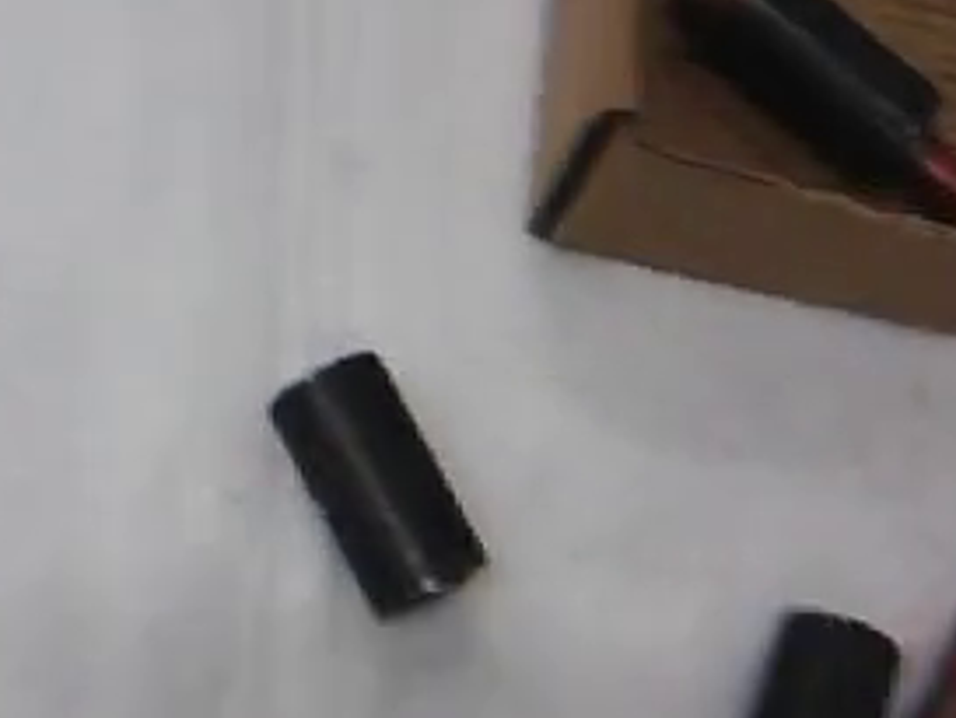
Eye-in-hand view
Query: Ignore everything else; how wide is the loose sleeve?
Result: That'd be about 0.7 inches.
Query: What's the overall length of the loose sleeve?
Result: Probably 1.4 inches.
